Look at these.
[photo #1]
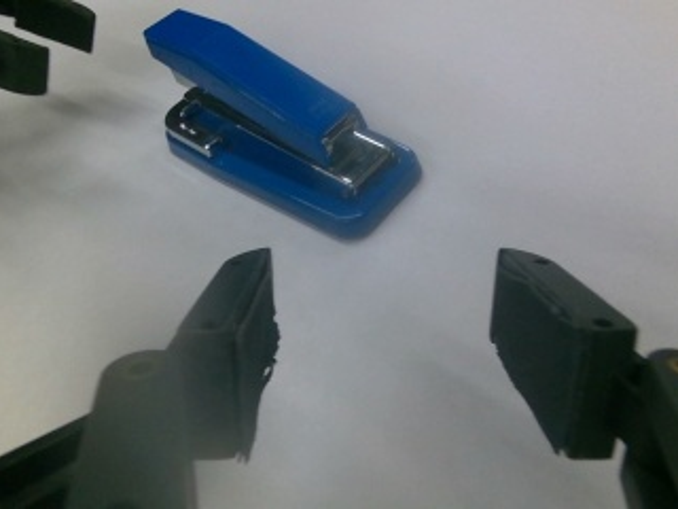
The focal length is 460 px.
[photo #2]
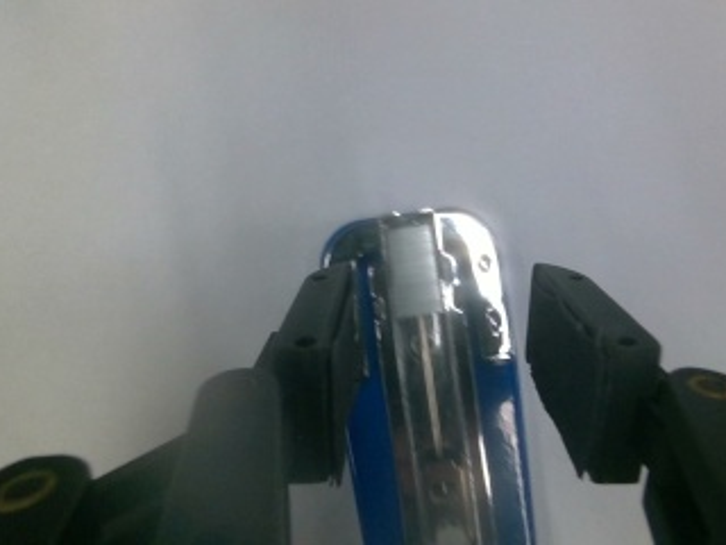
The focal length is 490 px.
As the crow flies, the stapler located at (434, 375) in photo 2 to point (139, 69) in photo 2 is 5.9 inches.
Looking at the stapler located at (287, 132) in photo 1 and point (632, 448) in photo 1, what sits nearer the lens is point (632, 448) in photo 1.
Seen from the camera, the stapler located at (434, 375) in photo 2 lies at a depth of 5.0 inches.
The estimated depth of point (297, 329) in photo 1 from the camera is 6.3 inches.
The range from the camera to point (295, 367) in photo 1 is 6.0 inches.
